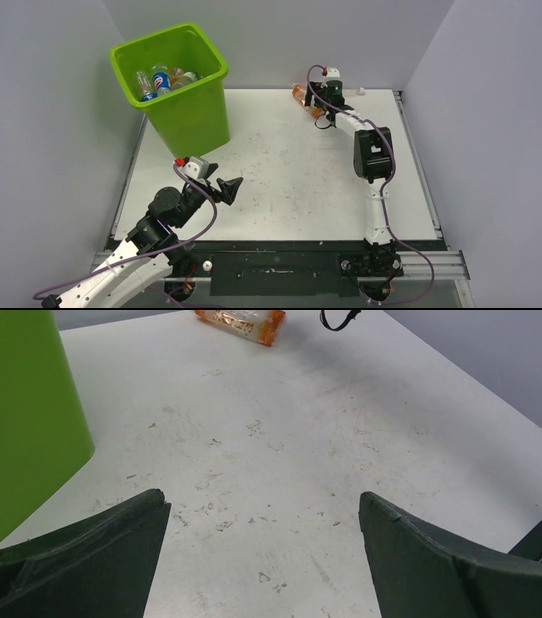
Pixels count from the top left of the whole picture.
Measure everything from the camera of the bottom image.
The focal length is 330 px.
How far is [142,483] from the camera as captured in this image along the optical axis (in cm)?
42.4

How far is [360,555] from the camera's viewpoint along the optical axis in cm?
41.2

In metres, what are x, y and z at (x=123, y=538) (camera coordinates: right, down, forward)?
(-0.048, 0.024, 0.107)

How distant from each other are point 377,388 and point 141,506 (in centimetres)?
58.3

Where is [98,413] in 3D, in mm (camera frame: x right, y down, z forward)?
(-255, -74, 480)

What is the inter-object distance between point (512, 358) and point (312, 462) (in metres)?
0.53

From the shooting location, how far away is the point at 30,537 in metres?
0.36

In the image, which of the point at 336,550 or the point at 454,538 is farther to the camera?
the point at 336,550

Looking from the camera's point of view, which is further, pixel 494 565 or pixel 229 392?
pixel 229 392

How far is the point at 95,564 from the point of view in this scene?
0.09 meters

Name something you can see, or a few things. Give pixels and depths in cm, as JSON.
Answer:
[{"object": "orange bottle", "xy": [239, 317], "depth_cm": 63.3}]

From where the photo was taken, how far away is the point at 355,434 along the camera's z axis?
538 millimetres

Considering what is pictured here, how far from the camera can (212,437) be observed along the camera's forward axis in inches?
19.20

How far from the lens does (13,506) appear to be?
34.7cm

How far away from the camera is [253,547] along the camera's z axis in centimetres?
39.6

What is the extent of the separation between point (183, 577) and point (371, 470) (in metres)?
0.31

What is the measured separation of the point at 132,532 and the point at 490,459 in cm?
61.6

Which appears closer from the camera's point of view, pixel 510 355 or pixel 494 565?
pixel 494 565
